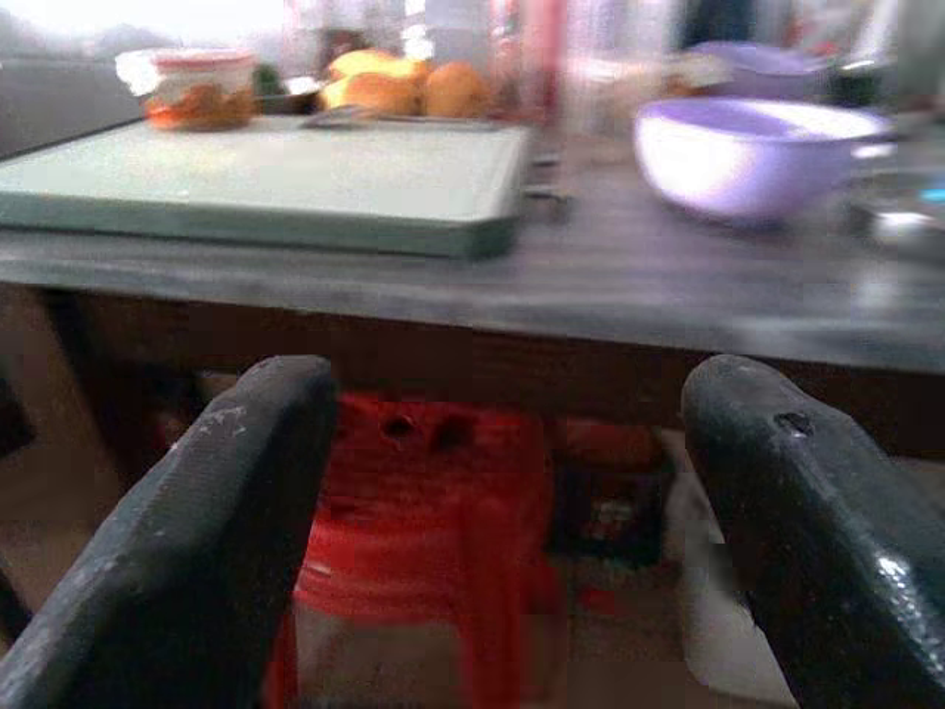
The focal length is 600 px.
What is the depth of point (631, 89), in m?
0.497
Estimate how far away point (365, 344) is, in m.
0.317
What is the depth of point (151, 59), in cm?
49.3
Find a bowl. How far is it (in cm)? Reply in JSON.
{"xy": [730, 158], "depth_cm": 33.6}
